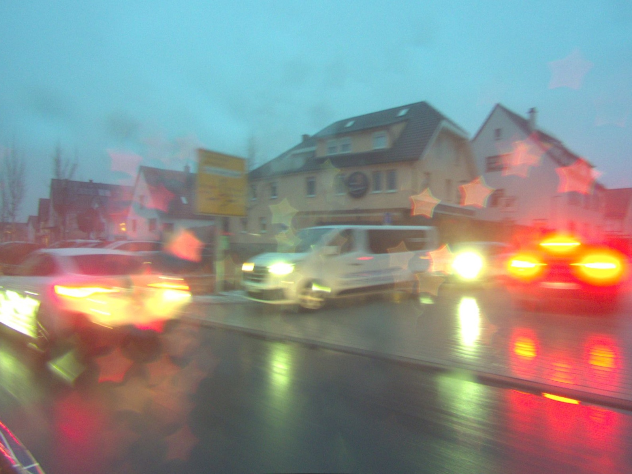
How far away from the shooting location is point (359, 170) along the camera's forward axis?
26.2 meters

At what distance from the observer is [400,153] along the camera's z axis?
24.7 meters

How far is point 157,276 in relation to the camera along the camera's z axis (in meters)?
5.06

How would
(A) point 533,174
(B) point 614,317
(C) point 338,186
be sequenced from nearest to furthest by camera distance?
(B) point 614,317
(C) point 338,186
(A) point 533,174

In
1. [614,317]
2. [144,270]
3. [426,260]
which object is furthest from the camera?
[426,260]

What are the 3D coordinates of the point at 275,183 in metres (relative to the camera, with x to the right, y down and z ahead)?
(-3.13, -4.06, 30.77)

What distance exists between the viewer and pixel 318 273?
28.1ft

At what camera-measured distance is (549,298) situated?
8109 millimetres

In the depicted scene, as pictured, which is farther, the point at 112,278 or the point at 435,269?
the point at 435,269

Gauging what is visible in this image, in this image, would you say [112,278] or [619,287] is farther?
[619,287]

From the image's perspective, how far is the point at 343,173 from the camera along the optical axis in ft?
89.2

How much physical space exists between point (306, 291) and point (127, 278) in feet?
14.1

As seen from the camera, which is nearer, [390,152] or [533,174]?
[390,152]

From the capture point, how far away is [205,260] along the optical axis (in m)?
14.0

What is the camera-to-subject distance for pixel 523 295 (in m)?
8.47

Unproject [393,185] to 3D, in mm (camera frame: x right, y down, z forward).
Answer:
(5607, -3653, 28621)

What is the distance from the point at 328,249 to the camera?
342 inches

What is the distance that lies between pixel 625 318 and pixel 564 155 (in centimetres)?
3087

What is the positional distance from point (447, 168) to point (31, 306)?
2681cm

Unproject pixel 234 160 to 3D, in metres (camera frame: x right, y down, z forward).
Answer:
(-2.43, -2.20, 11.63)

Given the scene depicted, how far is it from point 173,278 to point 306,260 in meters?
3.66

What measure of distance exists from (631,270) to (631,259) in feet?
0.67

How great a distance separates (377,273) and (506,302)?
9.48ft
